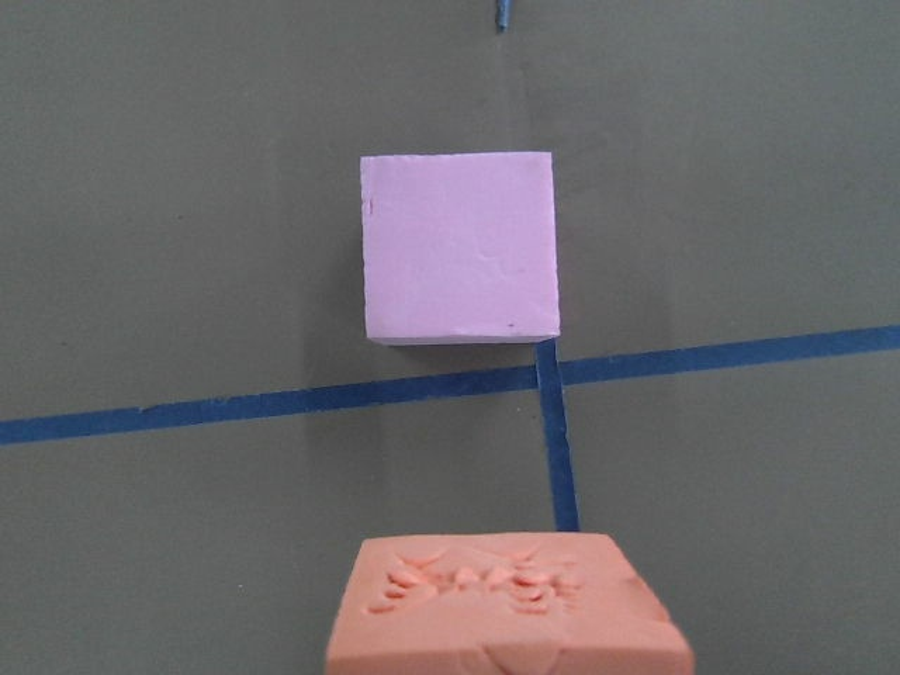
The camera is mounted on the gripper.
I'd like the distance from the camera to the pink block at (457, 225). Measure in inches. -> Approx. 8 in
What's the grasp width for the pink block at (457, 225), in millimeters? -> Approx. 62 mm
